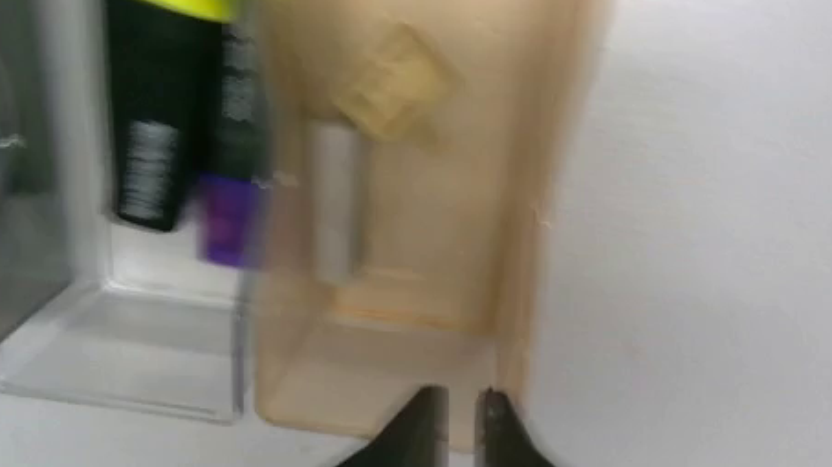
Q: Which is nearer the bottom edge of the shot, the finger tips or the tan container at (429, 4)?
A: The finger tips
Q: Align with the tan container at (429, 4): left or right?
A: Left
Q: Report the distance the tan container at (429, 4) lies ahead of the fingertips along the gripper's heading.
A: Around 13.9 cm
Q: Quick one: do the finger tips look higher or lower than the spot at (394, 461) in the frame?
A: Higher
